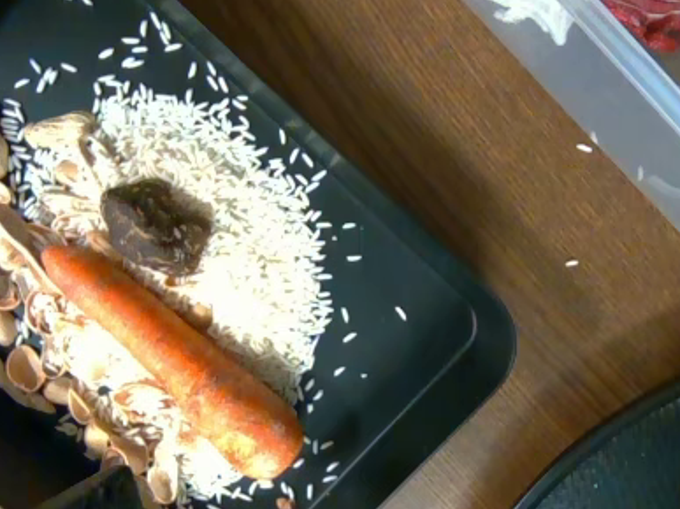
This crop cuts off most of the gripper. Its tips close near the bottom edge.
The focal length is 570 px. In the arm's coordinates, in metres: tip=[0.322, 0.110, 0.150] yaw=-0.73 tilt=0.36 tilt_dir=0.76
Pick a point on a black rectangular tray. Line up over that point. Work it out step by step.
Black rectangular tray: at (427, 362)
Spot straight below the gripper: (411, 336)
Error right in the image ≈ 0.007 m
Error up in the image ≈ -0.011 m
Image right, in the arm's axes = (cos(yaw), sin(yaw)) = (cos(-0.73), sin(-0.73)) = (0.745, -0.667)
Image up, in the arm's axes = (-sin(yaw), cos(yaw)) = (0.667, 0.745)
Move = error right × image right + error up × image up = 0.007 × (0.745, -0.667) + (-0.011) × (0.667, 0.745) = (-0.002, -0.013) m
Goal = tip + move = (0.322, 0.110) + (-0.002, -0.013) = (0.320, 0.097) m
Length of the move = √((-0.002)² + (-0.013)²) = 0.013 m
Lined up before the move (within 0.02 m)? 0.013 < 0.02, so yes
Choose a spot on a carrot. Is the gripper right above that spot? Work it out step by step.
Carrot: at (239, 415)
Spot straight below the gripper: (411, 336)
Error right in the image ≈ -0.067 m
Error up in the image ≈ -0.026 m
Image right, in the arm's axes = (cos(yaw), sin(yaw)) = (cos(-0.73), sin(-0.73)) = (0.745, -0.667)
Image up, in the arm's axes = (-sin(yaw), cos(yaw)) = (0.667, 0.745)
Move = error right × image right + error up × image up = -0.067 × (0.745, -0.667) + (-0.026) × (0.667, 0.745) = (-0.067, 0.025) m
Goal = tip + move = (0.322, 0.110) + (-0.067, 0.025) = (0.255, 0.135) m
Length of the move = √((-0.067)² + 0.025²) = 0.072 m
Lined up (within 0.02 m)? 0.072 ≥ 0.02, so no
